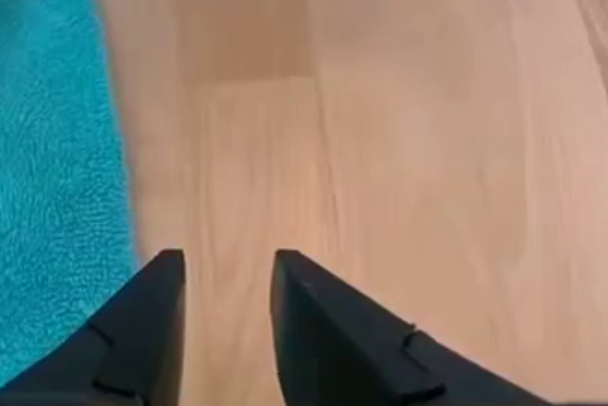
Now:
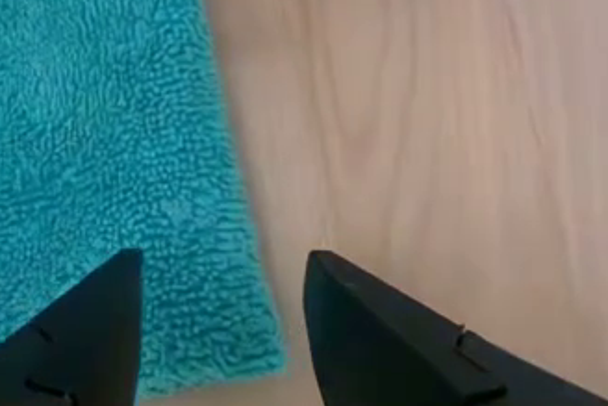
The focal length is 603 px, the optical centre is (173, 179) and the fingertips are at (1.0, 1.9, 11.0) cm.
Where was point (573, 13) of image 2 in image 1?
[371, 195]
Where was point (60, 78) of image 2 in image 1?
[10, 197]
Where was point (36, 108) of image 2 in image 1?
out of view
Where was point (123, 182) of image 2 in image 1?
[51, 283]
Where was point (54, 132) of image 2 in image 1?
[1, 238]
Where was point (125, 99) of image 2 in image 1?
[59, 220]
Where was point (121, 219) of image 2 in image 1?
[47, 312]
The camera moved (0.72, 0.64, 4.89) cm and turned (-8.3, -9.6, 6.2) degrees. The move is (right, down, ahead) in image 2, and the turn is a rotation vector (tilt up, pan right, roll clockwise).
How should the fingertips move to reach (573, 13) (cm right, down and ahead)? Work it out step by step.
Same point in image 1: (371, 195)
Lens distortion: small
With the camera's turn undone = (371, 195) rotated by (8.3, 9.6, -6.2) degrees = (489, 76)
Disparity in x = 489 - 573 = -84 px
Pixels from centre = 489 - 173 = 316 px
Depth = (focal length × move right - pixels from centre × move ahead) / disparity = (603 × 0.72 - 316 × 4.89) / (-84) = (434.16 - 1545.24) / (-84) = -1111.08 / (-84) = 13.2 cm
Right of the camera ≈ 8.9 cm
Down from the camera ≈ -3.7 cm
From the fingertips = (right, down, depth) - fingertips = (8.9, -3.7, 13.2) - (1.0, 1.9, 11.0) = (7.9, -5.6, 2.2) cm
Between the fingers? no
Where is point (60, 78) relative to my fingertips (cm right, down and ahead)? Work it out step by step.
Same point in image 1: (10, 197)
Lens distortion: small
With the camera's turn undone = (10, 197) rotated by (8.3, 9.6, -6.2) degrees = (112, 122)
Disparity in x = 112 - 60 = 52 px
Pixels from centre = 112 - 173 = -61 px
Depth = (focal length × move right - pixels from centre × move ahead) / disparity = (603 × 0.72 - (-61) × 4.89) / 52 = (434.16 - (-298.29)) / 52 = 732.45 / 52 = 14.1 cm
Right of the camera = (x - centre x) × depth / focal length = (60 - 173) × 14.1 / 603 = -2.6 cm
Down from the camera = (y - centre y) × depth / focal length = (78 - 179) × 14.1 / 603 = -2.4 cm
From the fingertips = (right, down, depth) - fingertips = (-2.6, -2.4, 14.1) - (1.0, 1.9, 11.0) = (-3.6, -4.3, 3.1) cm
Between the fingers? no
